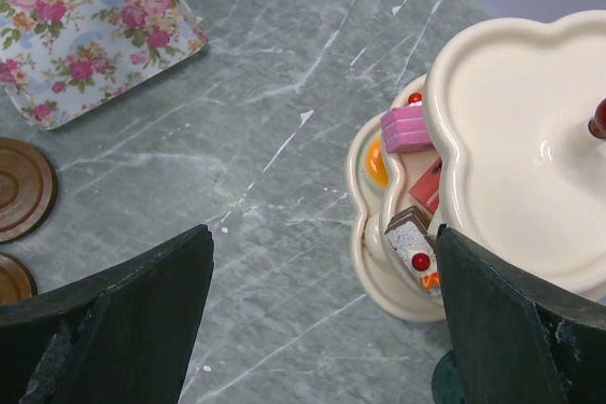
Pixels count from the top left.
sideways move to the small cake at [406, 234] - 0.056 meters right
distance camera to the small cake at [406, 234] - 0.321 meters
